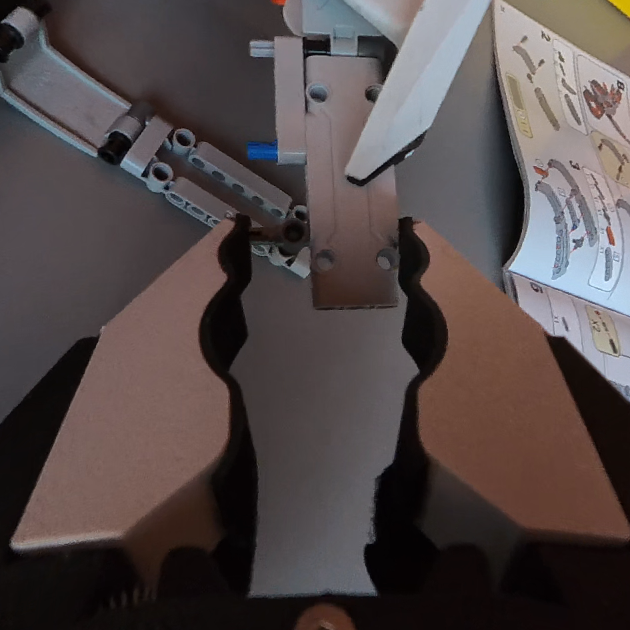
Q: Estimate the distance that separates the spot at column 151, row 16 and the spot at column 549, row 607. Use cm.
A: approximately 21.4 cm
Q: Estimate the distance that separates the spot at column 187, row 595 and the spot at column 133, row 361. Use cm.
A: approximately 4.0 cm
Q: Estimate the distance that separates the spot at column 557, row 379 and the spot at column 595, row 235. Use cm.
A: approximately 20.8 cm
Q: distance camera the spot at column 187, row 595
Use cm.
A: approximately 6.1 cm
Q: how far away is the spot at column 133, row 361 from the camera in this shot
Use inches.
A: approximately 3.5 in
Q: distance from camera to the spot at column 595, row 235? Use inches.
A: approximately 10.1 in
